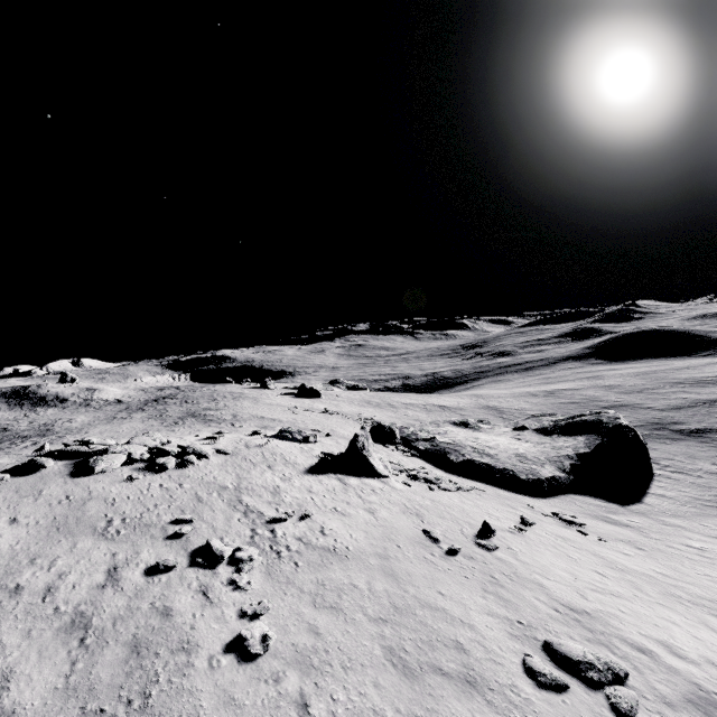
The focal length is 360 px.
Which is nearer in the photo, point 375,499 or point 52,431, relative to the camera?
point 375,499

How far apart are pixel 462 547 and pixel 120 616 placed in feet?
41.6

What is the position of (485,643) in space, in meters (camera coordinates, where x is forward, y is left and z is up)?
(10.62, -3.77, -8.44)

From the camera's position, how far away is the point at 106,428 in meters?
40.1

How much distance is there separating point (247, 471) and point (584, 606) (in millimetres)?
16479

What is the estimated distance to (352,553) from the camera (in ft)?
46.8

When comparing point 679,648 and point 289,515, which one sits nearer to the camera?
point 679,648

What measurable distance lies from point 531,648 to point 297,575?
7616mm

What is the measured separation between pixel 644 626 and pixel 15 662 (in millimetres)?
18392

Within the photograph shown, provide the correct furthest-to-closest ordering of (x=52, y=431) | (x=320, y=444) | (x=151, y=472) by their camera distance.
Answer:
1. (x=52, y=431)
2. (x=320, y=444)
3. (x=151, y=472)

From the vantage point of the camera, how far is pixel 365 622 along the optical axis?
35.6 feet

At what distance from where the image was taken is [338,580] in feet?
41.3

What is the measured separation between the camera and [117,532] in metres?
13.2

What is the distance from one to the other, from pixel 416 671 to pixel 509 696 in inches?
91.5

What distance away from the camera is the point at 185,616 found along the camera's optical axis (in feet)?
33.3

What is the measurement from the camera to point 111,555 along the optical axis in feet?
39.8

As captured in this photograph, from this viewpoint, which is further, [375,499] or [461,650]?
[375,499]

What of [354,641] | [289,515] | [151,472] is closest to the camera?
[354,641]

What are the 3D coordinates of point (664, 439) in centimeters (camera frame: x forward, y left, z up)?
(4431, -3787, -1004)

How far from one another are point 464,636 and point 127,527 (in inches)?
490

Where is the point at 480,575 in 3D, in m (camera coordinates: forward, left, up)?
(14.07, -4.77, -8.51)

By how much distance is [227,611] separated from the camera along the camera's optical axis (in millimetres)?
10594

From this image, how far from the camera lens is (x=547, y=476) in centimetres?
2930
